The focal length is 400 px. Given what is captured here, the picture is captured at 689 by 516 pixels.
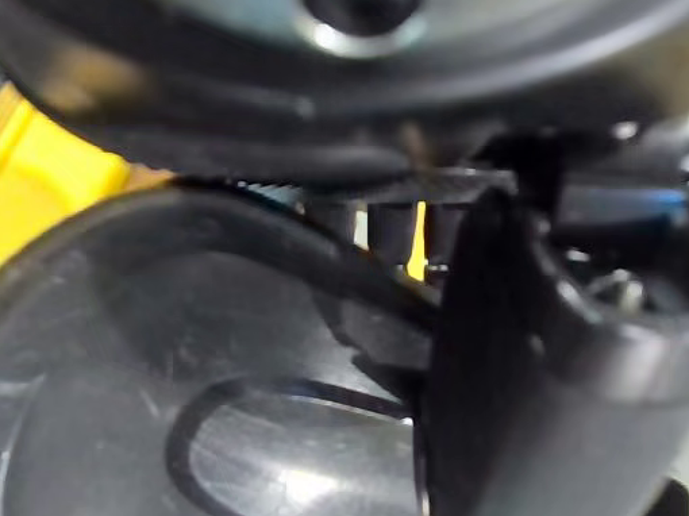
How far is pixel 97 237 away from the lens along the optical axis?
8.2 cm

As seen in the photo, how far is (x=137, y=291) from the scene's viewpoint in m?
0.085

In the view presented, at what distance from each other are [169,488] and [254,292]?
0.050 metres

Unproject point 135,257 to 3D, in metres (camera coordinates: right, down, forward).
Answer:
(-0.042, 0.000, 0.084)

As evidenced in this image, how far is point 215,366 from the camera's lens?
8.9 centimetres

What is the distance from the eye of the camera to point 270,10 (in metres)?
0.043

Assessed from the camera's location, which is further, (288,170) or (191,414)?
(191,414)

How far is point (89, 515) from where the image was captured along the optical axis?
0.304 ft

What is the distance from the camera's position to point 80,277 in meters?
0.083

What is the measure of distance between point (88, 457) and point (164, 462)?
0.67 inches

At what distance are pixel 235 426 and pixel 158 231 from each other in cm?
4.6

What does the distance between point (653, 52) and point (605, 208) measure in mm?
16

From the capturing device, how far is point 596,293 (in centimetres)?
4.3

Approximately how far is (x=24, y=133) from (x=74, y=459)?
56.9cm

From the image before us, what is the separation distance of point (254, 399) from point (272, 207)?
0.043m

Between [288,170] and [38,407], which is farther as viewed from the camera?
[38,407]

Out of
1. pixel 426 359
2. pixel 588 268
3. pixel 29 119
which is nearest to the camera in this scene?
pixel 588 268

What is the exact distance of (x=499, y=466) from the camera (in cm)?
5.2

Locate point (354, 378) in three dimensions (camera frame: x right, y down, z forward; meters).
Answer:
(0.002, 0.026, 0.085)

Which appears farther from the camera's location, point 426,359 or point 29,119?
point 29,119

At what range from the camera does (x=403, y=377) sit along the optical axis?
8.2 centimetres

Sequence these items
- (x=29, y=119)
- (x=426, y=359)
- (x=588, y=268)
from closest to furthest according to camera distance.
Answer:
(x=588, y=268) < (x=426, y=359) < (x=29, y=119)

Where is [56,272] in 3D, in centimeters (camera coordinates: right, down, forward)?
(-5.6, 0.3, 8.2)
